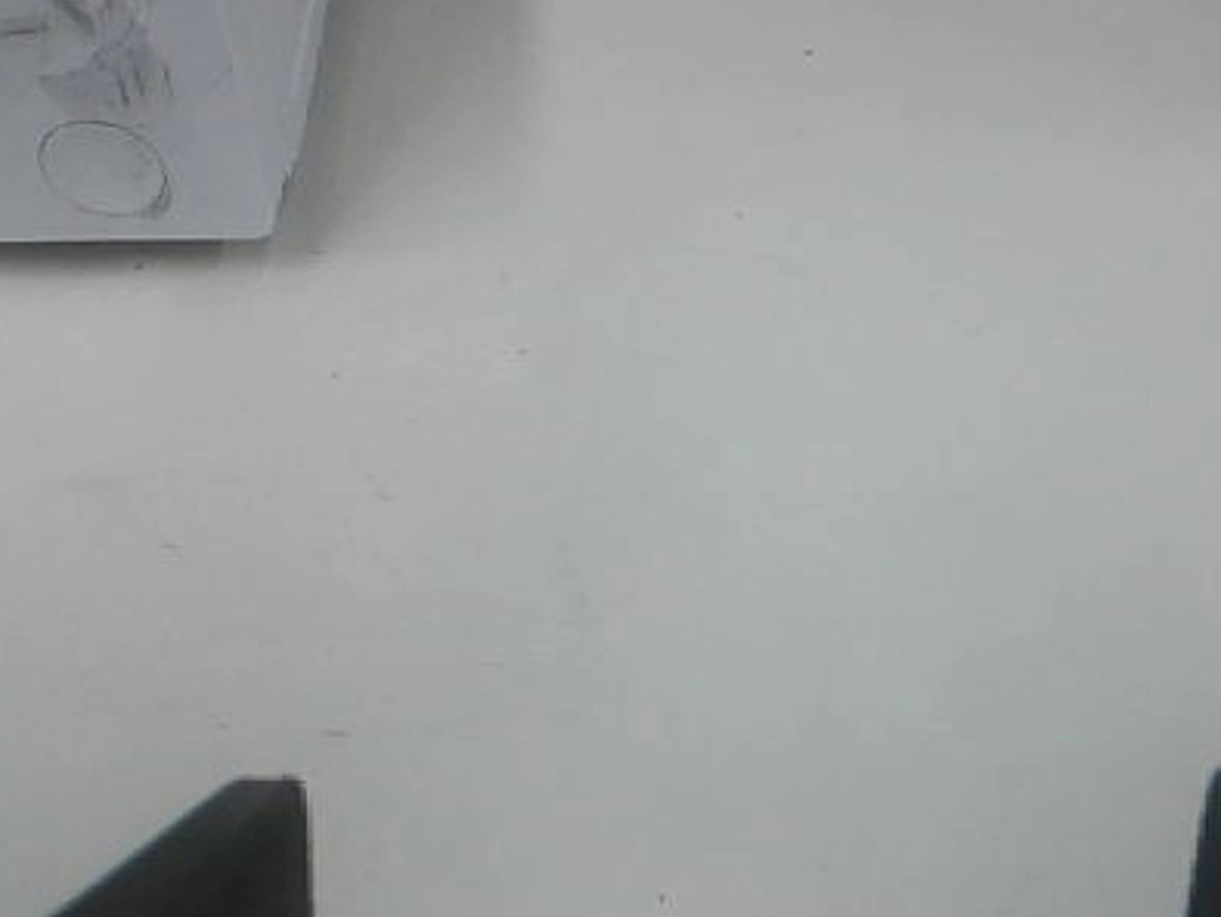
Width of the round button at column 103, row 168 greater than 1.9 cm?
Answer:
yes
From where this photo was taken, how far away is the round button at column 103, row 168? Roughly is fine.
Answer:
about 19 in
